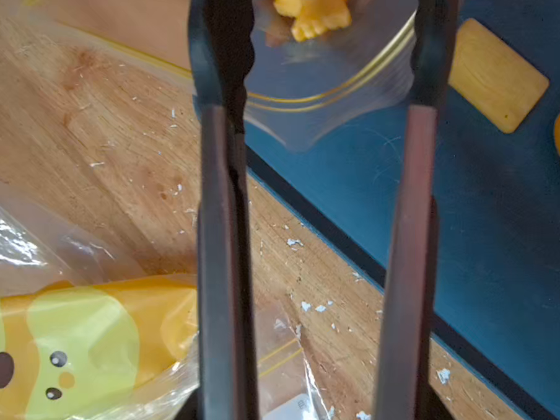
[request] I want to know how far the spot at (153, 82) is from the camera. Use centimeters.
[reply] around 25.4 centimeters
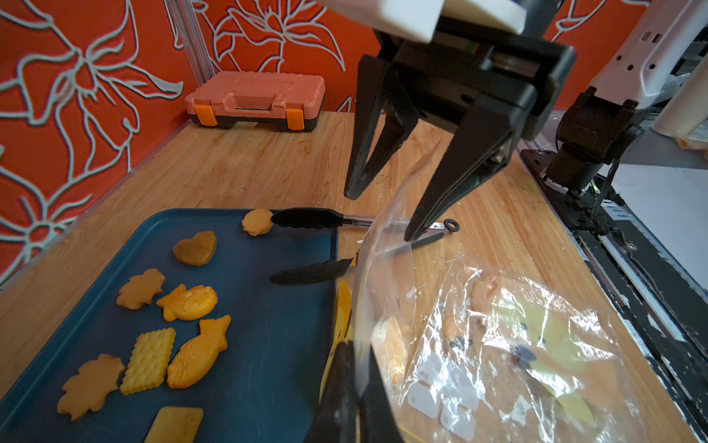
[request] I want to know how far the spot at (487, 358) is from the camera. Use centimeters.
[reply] around 24.6 centimeters
